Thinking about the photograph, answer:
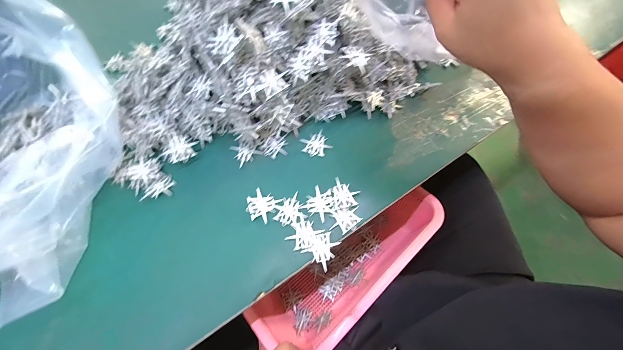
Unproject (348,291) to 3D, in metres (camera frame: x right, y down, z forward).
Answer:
(0.056, 0.177, 0.399)

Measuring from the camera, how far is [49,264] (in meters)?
0.269

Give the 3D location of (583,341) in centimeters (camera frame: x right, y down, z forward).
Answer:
(15.2, 9.3, 14.7)

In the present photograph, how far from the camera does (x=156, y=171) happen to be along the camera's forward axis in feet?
1.060

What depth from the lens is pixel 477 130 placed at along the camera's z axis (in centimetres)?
35.0

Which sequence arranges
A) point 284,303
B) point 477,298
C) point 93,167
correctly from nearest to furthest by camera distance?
point 477,298 → point 93,167 → point 284,303

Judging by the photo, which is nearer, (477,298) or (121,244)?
(477,298)

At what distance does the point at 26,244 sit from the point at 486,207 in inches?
24.13

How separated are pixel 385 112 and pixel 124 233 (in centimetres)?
35.5

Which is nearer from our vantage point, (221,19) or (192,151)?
(221,19)

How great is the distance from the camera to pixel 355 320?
0.316 meters

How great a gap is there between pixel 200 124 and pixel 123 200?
0.129m

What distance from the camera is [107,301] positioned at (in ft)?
0.947

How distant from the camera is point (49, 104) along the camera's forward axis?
35.9 cm

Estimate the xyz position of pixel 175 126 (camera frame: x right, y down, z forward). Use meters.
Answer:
(-0.170, -0.061, 0.330)

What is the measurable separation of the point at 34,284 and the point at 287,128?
11.72 inches

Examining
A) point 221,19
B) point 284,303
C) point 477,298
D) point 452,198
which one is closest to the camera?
point 477,298

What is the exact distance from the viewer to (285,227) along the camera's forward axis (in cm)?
29.9

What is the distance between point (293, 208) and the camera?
0.307 m

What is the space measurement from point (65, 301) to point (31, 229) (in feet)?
0.273

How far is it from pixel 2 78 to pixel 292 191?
1.357 ft

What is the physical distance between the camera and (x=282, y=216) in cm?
30.2
